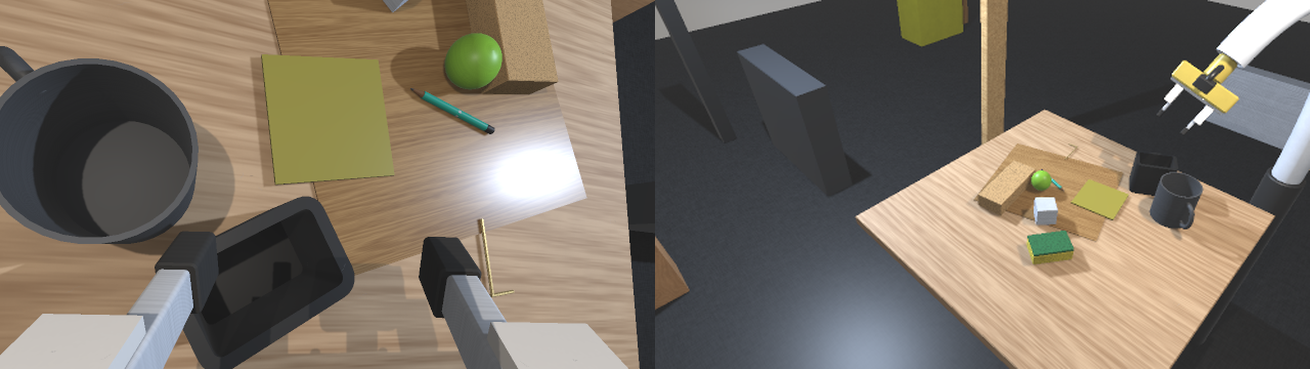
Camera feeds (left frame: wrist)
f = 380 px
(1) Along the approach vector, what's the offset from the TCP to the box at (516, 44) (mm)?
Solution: 304 mm
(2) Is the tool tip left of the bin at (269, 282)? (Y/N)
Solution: N
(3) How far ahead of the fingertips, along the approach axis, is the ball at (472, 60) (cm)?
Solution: 26.6 cm
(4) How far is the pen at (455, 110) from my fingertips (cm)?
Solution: 30.9 cm
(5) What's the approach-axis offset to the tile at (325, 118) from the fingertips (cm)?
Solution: 23.4 cm
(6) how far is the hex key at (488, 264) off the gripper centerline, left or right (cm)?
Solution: Right 15.8 cm
